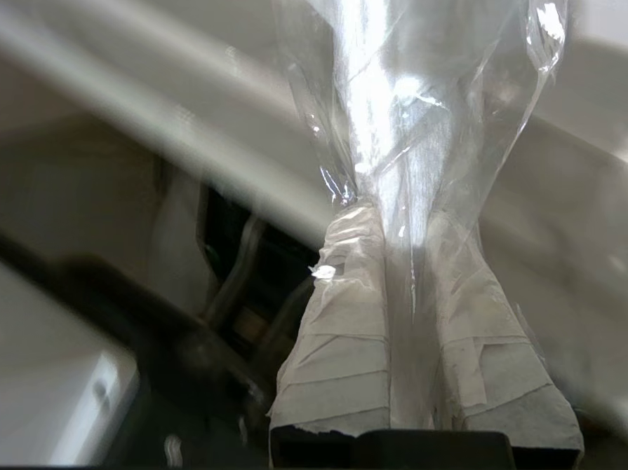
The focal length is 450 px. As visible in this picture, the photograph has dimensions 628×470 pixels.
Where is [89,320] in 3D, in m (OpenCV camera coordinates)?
(-0.175, 0.068, 0.375)

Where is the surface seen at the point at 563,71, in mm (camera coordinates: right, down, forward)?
(170, -112, 291)

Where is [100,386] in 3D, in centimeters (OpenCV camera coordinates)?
(-15.2, 11.0, 34.2)

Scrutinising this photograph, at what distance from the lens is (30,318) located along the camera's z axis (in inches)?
14.42

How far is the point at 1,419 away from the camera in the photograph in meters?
0.318

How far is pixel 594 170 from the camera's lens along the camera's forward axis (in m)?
0.302

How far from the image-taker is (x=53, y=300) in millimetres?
381

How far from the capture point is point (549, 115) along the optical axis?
308 millimetres

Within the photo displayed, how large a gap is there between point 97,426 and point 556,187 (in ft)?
1.210

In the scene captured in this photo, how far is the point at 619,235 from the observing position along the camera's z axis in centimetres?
29.7

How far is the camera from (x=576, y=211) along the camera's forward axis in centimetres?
30.8

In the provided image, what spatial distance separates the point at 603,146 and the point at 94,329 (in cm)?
40.4

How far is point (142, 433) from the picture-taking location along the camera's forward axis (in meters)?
0.337

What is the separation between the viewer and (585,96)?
0.290 meters
